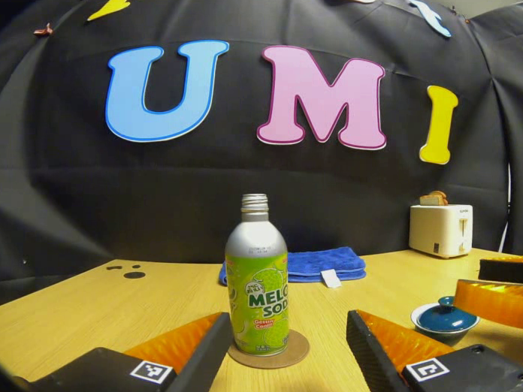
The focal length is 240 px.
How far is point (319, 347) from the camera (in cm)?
22.5
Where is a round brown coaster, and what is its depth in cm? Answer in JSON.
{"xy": [292, 355], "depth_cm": 20.6}
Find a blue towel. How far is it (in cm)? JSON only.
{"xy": [309, 261], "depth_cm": 51.8}
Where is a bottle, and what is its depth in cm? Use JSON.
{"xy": [255, 250], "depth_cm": 18.8}
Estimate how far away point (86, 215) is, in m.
0.44
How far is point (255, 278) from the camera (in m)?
0.19
